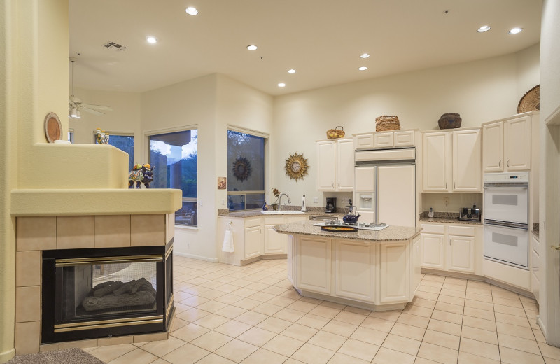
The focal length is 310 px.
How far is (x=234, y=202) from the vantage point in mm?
6164

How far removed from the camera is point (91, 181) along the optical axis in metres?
2.65

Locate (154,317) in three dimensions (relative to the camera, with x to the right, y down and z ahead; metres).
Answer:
(-1.13, 1.22, 2.76)

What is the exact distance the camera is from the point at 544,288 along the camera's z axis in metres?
2.73

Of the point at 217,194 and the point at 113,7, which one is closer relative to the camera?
the point at 113,7

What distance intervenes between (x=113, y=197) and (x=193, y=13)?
2.36 metres

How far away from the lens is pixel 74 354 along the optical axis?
8.06 ft

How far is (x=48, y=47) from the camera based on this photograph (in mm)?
2732

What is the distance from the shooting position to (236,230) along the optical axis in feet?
17.6

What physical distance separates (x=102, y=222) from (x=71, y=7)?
2.59 m

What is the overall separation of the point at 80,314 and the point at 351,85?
18.3ft

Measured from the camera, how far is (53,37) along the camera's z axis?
9.25ft

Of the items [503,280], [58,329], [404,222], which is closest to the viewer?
[58,329]

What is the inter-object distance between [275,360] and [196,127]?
4.46m

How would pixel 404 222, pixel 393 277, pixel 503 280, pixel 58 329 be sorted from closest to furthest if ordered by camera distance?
1. pixel 58 329
2. pixel 393 277
3. pixel 503 280
4. pixel 404 222

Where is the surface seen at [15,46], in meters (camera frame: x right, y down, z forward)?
(-2.11, -1.08, 2.45)

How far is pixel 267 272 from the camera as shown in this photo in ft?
16.1

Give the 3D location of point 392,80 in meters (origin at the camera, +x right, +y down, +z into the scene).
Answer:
(2.07, -1.88, 5.66)

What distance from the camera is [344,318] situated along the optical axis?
3.18 meters

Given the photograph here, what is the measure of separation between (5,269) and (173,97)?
4375 millimetres

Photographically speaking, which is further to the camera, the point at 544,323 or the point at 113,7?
the point at 113,7

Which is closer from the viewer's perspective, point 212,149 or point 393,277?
point 393,277

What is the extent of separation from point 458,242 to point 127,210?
446 centimetres
